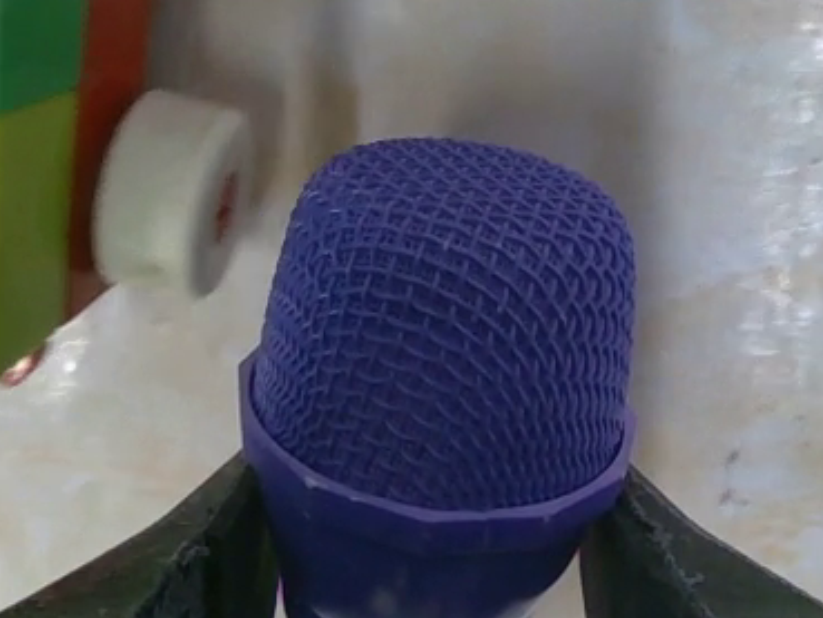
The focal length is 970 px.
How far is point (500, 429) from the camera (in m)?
0.102
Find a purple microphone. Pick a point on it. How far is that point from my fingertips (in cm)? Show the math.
Where the fingertips would meet: pixel (434, 463), depth: about 14.9 cm
Purple microphone: pixel (436, 373), depth: about 10.0 cm
Ahead = object depth - fingertip depth = 10.0 - 14.9 = -4.9 cm
Right of the fingertips: about 0.1 cm
Down from the fingertips: about -1.6 cm
Total distance = sqrt(ahead^2 + right^2 + down^2) = sqrt((-4.9)^2 + 0.1^2 + (-1.6)^2) = 5.2 cm
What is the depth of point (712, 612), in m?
0.083
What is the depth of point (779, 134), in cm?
13.4
